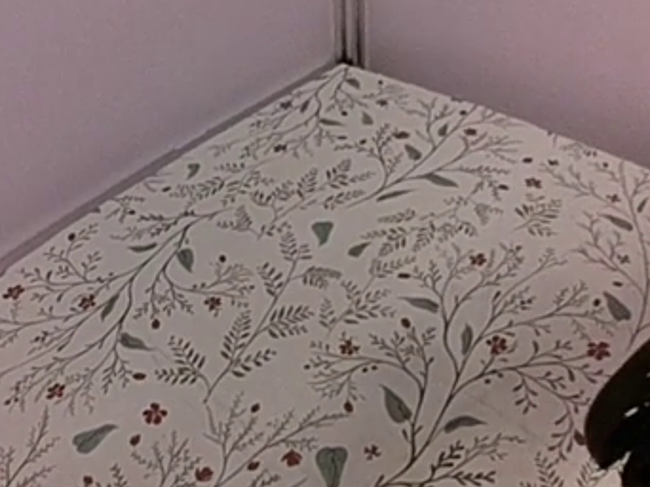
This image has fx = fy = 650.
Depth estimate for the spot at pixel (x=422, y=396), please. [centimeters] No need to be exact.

42 cm or so.

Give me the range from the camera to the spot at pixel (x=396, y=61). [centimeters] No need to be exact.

Looks like 83 cm.

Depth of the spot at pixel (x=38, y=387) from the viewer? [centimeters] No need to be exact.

Approximately 44 cm.

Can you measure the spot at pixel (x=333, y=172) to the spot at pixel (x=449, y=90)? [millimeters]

About 265 mm apart.

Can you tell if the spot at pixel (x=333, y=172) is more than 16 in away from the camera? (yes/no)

Yes

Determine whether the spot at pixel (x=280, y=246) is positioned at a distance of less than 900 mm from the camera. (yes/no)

Yes

